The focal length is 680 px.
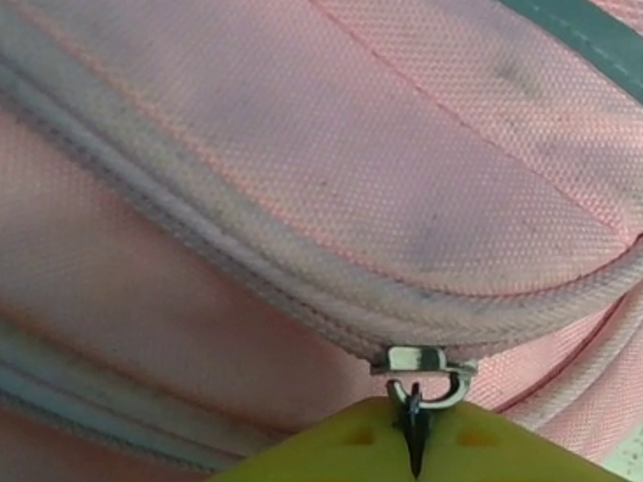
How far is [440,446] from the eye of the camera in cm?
7.8

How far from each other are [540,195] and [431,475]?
1.93 inches

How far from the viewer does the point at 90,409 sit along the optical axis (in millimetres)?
113

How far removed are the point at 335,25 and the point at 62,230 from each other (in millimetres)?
51

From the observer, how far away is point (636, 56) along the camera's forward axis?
0.11 meters

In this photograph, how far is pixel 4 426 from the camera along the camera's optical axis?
12.0 cm

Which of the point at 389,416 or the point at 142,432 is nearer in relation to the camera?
the point at 389,416

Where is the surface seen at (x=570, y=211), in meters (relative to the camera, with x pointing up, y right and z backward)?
(0.005, 0.039, -0.103)

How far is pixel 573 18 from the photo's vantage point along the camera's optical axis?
10.7 centimetres

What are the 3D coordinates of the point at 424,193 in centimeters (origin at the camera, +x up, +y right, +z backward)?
(0.7, 1.5, -9.7)

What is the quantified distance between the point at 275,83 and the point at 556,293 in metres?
0.05

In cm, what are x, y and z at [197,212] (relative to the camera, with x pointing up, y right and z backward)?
(0.4, -1.6, -9.0)

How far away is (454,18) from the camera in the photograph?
10.1 cm

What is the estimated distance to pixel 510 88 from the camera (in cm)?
10.2

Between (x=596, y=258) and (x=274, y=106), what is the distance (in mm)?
55

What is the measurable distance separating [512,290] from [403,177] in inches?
0.89

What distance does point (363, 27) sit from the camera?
98 millimetres

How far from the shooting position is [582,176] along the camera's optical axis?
0.344 feet

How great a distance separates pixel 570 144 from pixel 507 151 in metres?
0.01
